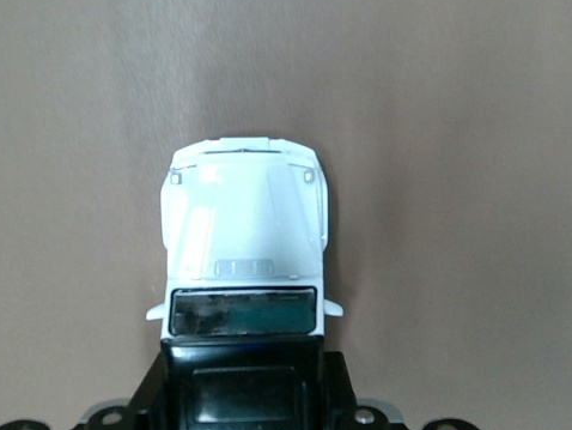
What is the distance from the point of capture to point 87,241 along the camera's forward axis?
6.63 inches

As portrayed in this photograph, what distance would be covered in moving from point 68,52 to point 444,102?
13.0 cm

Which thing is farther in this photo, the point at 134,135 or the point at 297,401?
the point at 134,135

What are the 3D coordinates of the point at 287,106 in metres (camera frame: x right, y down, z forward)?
(0.001, -0.037, 0.158)

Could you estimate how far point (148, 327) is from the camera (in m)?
0.174

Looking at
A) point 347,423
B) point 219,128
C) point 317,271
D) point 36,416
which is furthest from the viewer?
point 36,416

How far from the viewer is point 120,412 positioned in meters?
0.120

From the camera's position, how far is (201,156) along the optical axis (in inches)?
5.41

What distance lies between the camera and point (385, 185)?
0.163m

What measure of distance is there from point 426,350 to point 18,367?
15.6 cm

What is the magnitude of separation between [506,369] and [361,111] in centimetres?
11.0

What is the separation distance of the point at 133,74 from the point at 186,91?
0.75 inches

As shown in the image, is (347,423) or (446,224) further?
(446,224)

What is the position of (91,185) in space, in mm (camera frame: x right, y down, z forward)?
(-70, -11, 165)

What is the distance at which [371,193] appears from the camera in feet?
0.536

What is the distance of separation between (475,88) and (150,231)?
124 mm

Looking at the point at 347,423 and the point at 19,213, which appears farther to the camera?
the point at 19,213

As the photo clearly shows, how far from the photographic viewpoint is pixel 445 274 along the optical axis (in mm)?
169

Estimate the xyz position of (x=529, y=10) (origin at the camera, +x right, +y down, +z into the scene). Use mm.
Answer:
(81, -68, 151)

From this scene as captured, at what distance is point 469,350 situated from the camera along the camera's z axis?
0.174 m

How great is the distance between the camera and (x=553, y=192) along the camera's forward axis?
0.532 ft

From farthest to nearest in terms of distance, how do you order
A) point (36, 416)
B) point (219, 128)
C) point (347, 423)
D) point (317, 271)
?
point (36, 416), point (219, 128), point (317, 271), point (347, 423)
